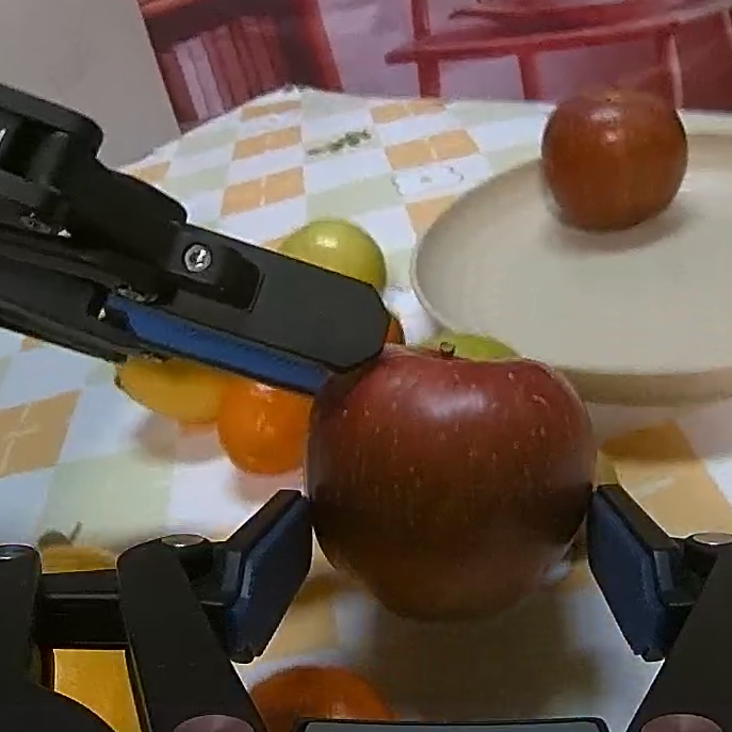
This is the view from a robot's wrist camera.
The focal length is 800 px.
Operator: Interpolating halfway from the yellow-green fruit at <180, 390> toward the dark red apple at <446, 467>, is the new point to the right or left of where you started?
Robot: right
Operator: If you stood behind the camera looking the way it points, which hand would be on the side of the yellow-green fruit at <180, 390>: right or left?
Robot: left
